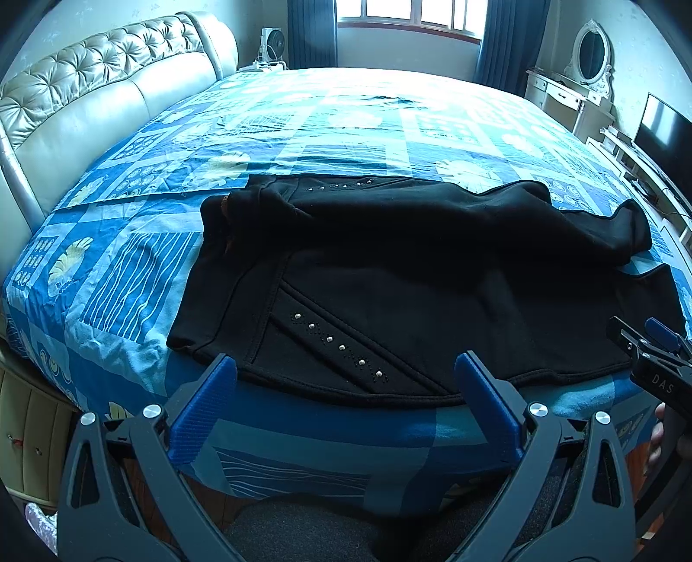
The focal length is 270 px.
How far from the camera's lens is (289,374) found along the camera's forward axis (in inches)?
7.23

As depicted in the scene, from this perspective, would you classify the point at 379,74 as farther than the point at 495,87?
No

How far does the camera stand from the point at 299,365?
7.45 inches

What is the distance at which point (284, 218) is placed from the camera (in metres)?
0.252

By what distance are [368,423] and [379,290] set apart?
0.362 ft

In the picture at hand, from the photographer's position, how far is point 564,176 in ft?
1.410

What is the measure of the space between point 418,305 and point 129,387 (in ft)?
0.949

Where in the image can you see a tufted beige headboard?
(87, 100)

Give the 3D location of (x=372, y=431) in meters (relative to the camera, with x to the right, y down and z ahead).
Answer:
(0.019, 0.108, 0.168)

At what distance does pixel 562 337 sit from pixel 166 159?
75.4cm

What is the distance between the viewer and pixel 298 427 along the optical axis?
171mm

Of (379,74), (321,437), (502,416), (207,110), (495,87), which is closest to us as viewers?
(502,416)

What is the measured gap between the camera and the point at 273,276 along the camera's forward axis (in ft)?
0.773

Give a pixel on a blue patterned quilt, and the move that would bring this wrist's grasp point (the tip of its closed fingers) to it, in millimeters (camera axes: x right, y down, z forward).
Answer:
(346, 121), offset (1, -385, 388)

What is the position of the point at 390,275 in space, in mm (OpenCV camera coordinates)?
(40, -4, 238)

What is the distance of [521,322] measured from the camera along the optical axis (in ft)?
0.674

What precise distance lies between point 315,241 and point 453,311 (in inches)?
5.66

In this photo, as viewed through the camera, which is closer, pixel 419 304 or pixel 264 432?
pixel 264 432

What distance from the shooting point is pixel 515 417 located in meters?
0.064
